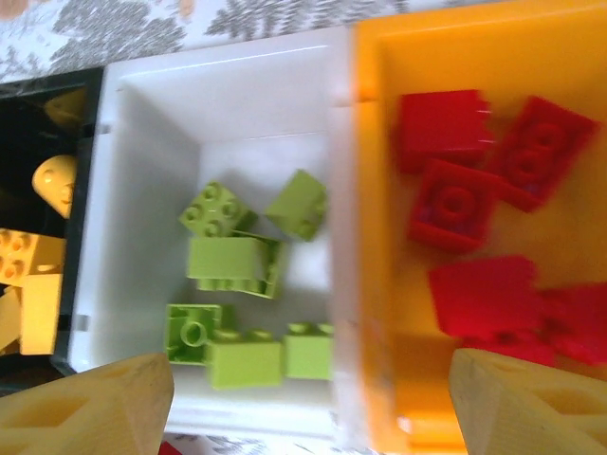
hey which is further back, the spot at pixel 84,128 or the orange bin at 531,46
A) the orange bin at 531,46
B) the spot at pixel 84,128
B
Depth to the white bin at 143,104, please.
A) 8.8 centimetres
B) 19.1 centimetres
B
Give the depth of the spot at pixel 487,73 relative to the camera.
A) 16.5 centimetres
B) 32.6 centimetres
A
Tell me how much more distant the spot at pixel 104,164 is than the spot at pixel 385,410.
A) 3.6 centimetres
B) 7.4 centimetres
C) 15.2 centimetres
A
From the camera, how far is the spot at pixel 50,281?
A) 17.8 centimetres
B) 28.6 centimetres
A
